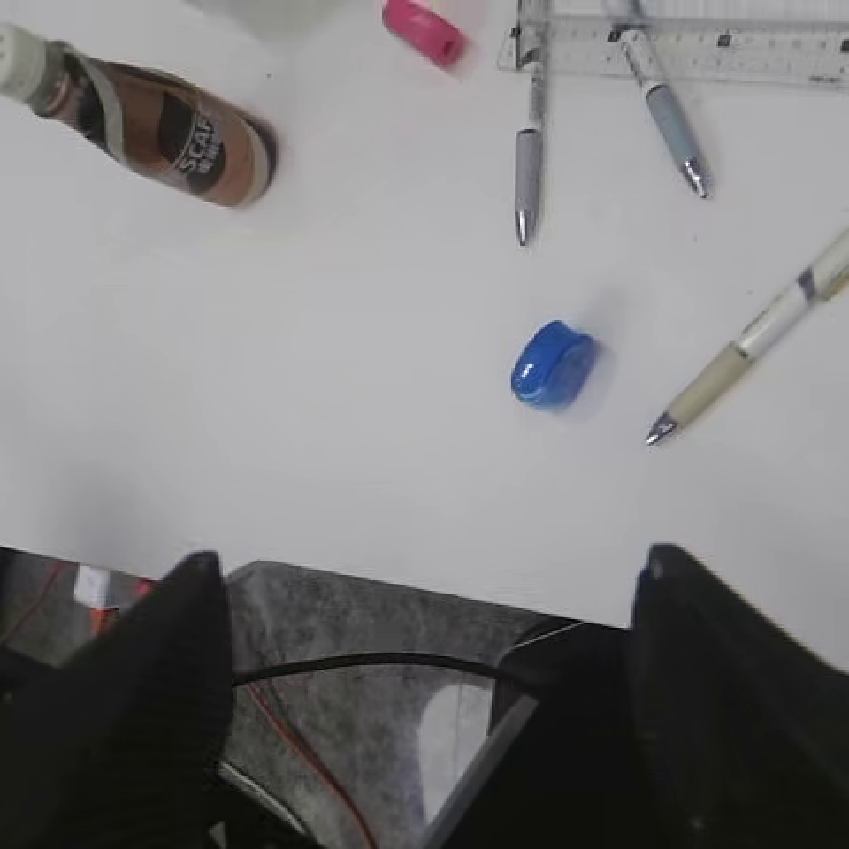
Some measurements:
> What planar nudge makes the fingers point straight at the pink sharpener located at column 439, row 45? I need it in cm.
1.4 right, then 5.0 up
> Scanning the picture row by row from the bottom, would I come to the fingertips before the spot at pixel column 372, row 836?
no
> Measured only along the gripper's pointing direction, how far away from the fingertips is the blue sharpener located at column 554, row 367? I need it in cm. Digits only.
25.2
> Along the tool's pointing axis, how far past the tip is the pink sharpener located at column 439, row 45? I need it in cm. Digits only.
37.5
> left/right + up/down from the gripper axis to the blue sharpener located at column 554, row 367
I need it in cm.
6.2 right, then 7.6 down
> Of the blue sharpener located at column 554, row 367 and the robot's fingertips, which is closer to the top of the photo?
the blue sharpener located at column 554, row 367
